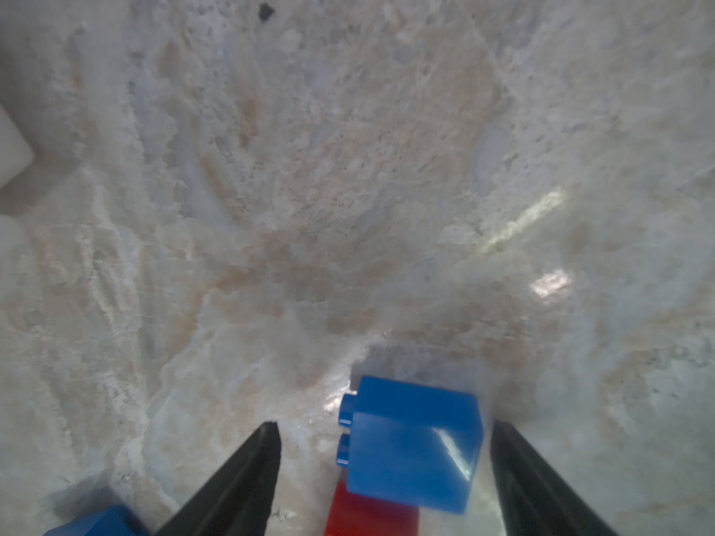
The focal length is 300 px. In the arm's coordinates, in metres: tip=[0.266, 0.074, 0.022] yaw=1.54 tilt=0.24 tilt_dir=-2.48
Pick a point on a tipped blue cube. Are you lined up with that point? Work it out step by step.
Tipped blue cube: pixel (411, 445)
Where the gripper would land: (382, 439)
Gap right in the image ≈ 0.009 m
Gap up in the image ≈ 0.003 m
Image right, in the arm's axes = (cos(yaw), sin(yaw)) = (cos(1.54), sin(1.54)) = (0.031, 1.000)
Image up, in the arm's axes = (-sin(yaw), cos(yaw)) = (-1.000, 0.031)
Move = gap right × image right + gap up × image up = 0.009 × (0.031, 1.000) + 0.003 × (-1.000, 0.031) = (-0.003, 0.009) m
New position = tip + move = (0.266, 0.074) + (-0.003, 0.009) = (0.263, 0.083) m
Distance to move = √((-0.003)² + 0.009²) = 0.009 m
Lined up (within 0.02 m)? 0.009 < 0.02, so yes
